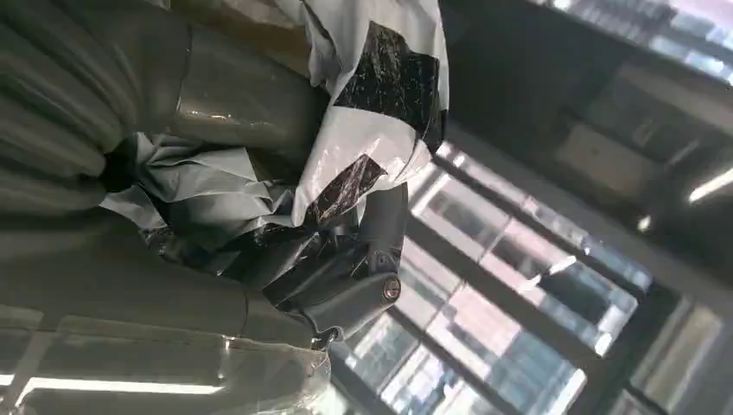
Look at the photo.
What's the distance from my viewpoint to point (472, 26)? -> roughly 31.7 centimeters
